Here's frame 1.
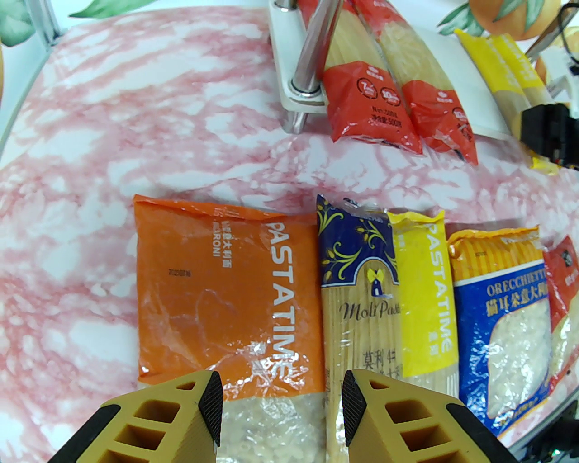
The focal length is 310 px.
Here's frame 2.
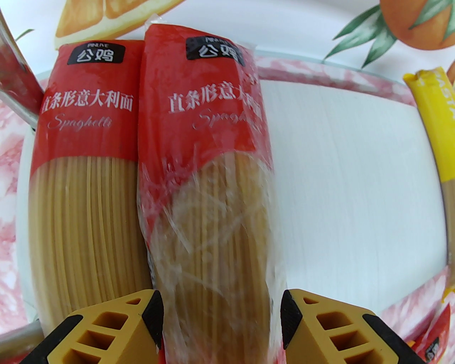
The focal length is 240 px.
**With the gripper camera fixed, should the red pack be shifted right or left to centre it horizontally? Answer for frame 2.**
Right.

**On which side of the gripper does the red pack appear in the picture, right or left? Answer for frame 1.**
Right.

